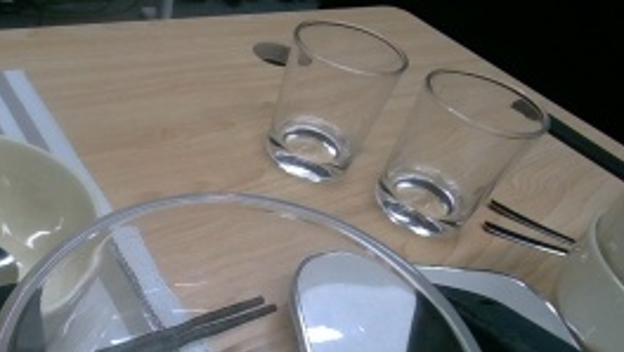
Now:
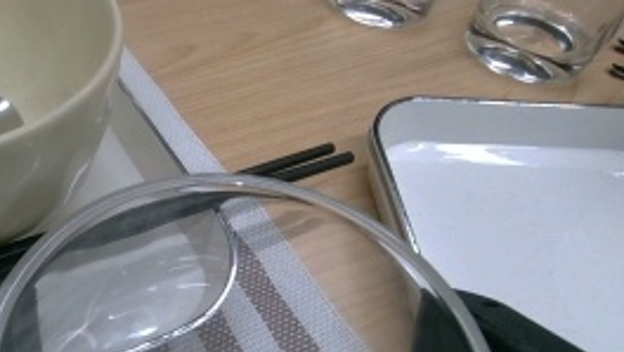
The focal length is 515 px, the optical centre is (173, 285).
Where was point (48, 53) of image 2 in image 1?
[44, 221]
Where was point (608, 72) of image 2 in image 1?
[482, 227]
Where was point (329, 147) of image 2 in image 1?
[260, 300]
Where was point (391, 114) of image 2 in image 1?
[308, 266]
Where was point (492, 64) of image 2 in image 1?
[394, 217]
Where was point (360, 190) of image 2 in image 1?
[285, 327]
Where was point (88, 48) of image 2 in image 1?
[77, 229]
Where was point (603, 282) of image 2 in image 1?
out of view
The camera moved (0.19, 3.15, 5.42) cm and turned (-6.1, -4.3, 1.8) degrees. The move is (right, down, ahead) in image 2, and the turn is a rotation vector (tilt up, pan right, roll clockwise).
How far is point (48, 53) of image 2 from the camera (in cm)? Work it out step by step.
Same point in image 1: (44, 221)
Lens distortion: small
Without the rotation = (44, 221) rotated by (6.1, 4.3, -1.8) degrees = (80, 169)
Shift in y = 169 - 53 = 116 px
Pixels from centre = 169 - 285 = -116 px
Depth = (focal length · move down - pixels from centre · move ahead) / shift = (515 · 3.15 - (-116) · 5.42) / 116 = (1622.25 - (-628.72)) / 116 = 2250.97 / 116 = 19.4 cm
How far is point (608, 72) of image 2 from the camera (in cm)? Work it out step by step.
Same point in image 1: (482, 227)
Lens distortion: small
Without the rotation = (482, 227) rotated by (6.1, 4.3, -1.8) degrees = (541, 155)
Shift in y = 155 - 72 = 83 px
Pixels from centre = 155 - 285 = -130 px
Depth = (focal length · move down - pixels from centre · move ahead) / shift = (515 · 3.15 - (-130) · 5.42) / 83 = (1622.25 - (-704.6)) / 83 = 2326.85 / 83 = 28.0 cm
